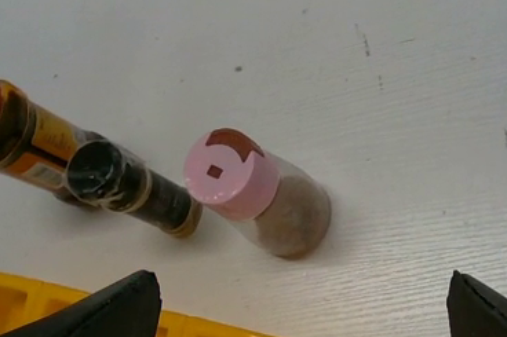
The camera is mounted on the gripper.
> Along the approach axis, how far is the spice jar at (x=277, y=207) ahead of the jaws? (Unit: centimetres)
Close to 13.7 centimeters.
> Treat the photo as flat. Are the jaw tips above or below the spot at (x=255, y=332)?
In the photo, the jaw tips are above the spot at (x=255, y=332).
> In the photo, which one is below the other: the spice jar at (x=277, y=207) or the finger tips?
The finger tips appear below the spice jar at (x=277, y=207) in the photo.
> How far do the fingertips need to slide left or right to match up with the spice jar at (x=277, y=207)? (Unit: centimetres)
Estimate: 2.4 centimeters left.
